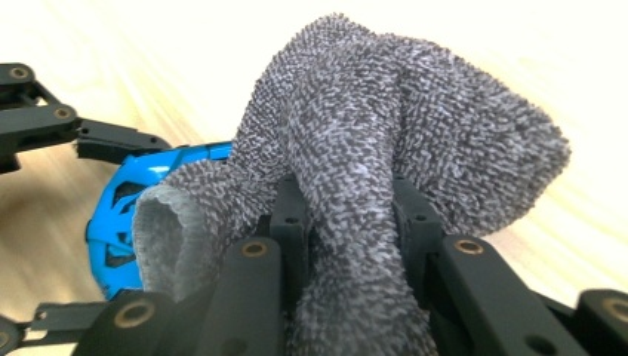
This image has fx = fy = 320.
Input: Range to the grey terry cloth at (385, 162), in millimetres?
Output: I'd say 84 millimetres.
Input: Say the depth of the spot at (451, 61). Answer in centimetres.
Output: 10 centimetres, roughly.
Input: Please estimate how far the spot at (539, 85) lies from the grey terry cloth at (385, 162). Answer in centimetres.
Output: approx 12 centimetres
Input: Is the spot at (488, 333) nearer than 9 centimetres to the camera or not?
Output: yes
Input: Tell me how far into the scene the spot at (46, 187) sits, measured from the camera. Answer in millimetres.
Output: 177 millimetres or so.
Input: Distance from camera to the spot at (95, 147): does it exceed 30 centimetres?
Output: no
